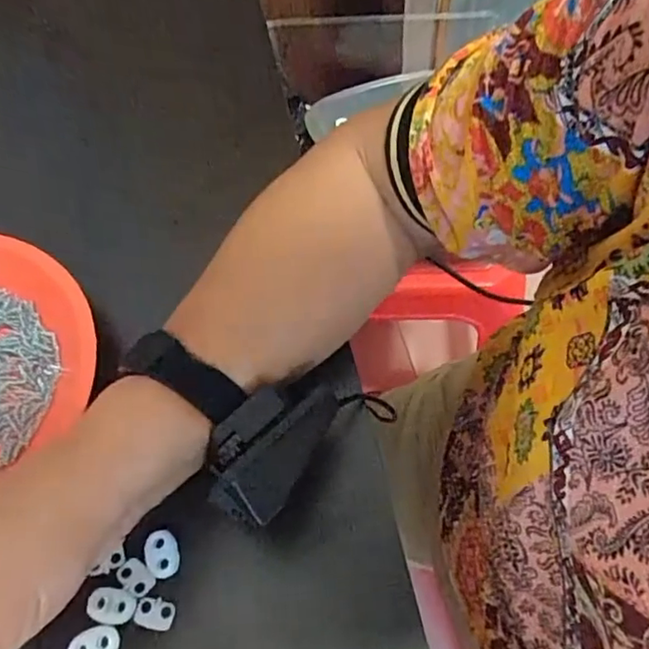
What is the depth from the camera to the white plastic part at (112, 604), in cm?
27.8
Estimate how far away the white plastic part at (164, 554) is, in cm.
28.8
